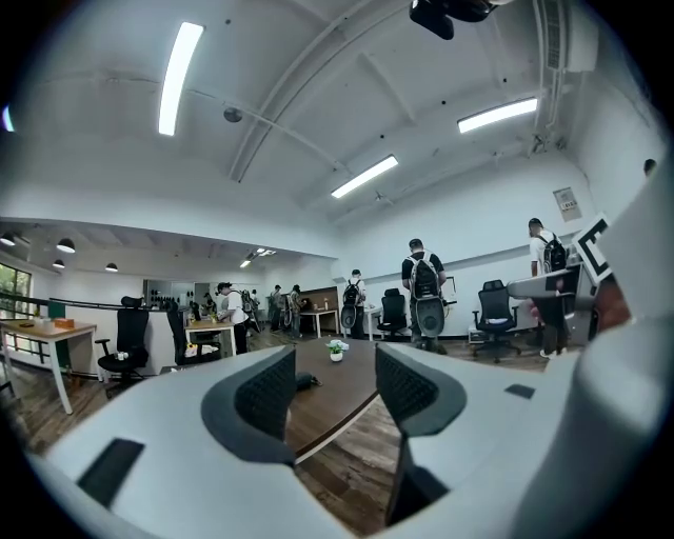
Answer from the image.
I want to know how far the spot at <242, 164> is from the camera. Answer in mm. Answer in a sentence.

From where the picture was taken, the spot at <242, 164> is about 2292 millimeters away.

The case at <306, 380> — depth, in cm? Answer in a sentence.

The distance from the camera to the case at <306, 380> is 50.7 centimeters.

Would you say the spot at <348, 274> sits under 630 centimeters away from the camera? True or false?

true

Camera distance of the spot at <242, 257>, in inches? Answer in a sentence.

The spot at <242, 257> sits 207.9 inches from the camera.

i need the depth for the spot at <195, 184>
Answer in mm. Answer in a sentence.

From where the picture was taken, the spot at <195, 184> is about 2008 millimeters away.

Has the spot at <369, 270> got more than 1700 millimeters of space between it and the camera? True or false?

true

